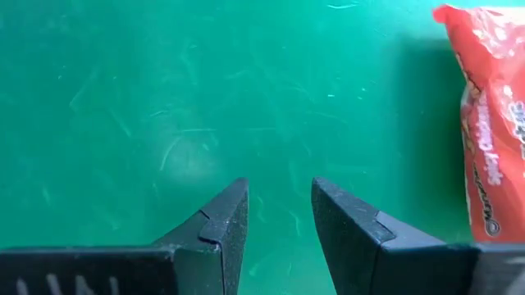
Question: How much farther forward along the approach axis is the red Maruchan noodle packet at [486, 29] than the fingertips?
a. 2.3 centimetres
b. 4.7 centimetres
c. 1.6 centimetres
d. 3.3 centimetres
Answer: b

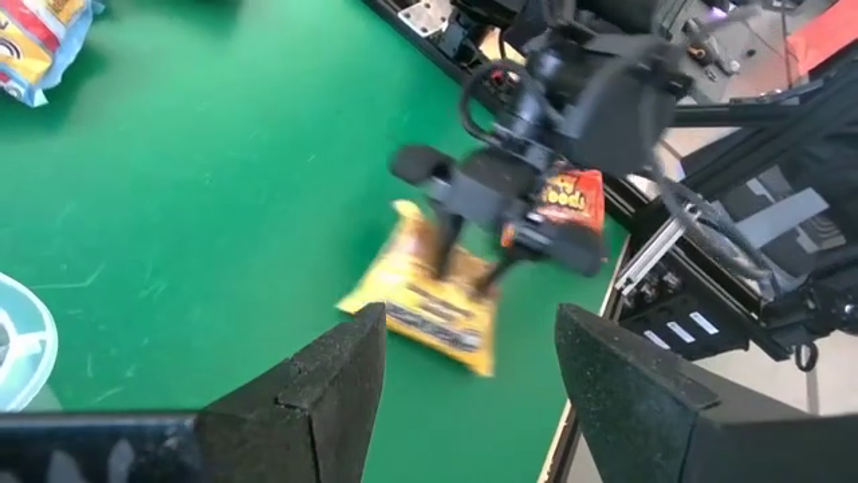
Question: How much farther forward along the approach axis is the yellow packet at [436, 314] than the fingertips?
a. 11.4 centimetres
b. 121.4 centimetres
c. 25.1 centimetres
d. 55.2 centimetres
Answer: c

